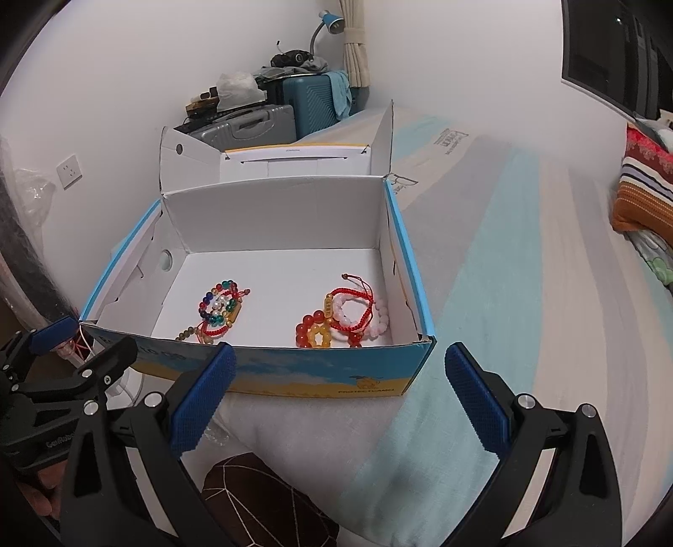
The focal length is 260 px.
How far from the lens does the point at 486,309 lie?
0.31 m

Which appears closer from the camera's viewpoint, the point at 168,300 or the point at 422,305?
the point at 422,305

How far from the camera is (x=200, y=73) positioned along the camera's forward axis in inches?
27.17

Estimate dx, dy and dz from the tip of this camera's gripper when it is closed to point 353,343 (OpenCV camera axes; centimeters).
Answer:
(0.9, 3.9, 14.9)

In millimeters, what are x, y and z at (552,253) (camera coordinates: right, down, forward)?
(428, -42, 403)

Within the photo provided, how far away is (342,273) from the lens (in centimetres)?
35.7

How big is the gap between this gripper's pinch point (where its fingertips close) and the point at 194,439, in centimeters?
8.6

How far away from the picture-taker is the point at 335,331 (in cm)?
29.0

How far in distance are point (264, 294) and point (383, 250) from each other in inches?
6.65

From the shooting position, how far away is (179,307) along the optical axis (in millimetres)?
315

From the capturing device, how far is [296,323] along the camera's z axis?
30.2cm

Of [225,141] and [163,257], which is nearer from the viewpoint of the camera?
[163,257]

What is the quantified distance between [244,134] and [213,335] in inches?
29.91

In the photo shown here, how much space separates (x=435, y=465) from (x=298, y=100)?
117.0 centimetres

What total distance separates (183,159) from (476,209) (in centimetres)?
59.9

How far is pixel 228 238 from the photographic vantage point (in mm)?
375

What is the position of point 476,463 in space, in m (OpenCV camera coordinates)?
(0.129, 0.184, 0.177)

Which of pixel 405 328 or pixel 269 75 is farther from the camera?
pixel 269 75

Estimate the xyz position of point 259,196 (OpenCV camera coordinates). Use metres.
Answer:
(-0.114, -0.105, 0.328)

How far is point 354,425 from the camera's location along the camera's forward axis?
22.0 centimetres

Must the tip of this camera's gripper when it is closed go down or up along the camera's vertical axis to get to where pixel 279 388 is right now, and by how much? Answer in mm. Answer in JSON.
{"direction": "down", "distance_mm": 69}

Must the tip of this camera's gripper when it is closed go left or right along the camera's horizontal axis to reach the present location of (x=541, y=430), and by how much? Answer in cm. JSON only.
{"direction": "right", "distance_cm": 5.5}

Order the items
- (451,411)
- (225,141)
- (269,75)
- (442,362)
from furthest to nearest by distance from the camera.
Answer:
(269,75)
(225,141)
(442,362)
(451,411)

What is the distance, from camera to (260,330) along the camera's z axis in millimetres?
295

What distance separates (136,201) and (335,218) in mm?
899

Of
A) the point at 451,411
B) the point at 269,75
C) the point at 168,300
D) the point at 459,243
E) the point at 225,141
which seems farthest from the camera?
the point at 269,75

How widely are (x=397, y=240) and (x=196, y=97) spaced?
0.97 metres
